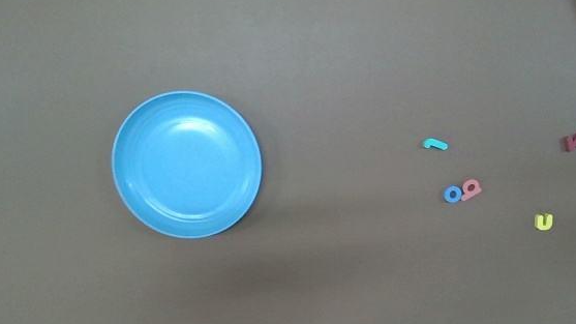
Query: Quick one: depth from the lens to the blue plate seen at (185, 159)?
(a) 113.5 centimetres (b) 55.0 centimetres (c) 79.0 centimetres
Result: (b)
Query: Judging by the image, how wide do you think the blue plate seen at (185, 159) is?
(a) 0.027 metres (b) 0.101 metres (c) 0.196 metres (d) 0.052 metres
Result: (c)
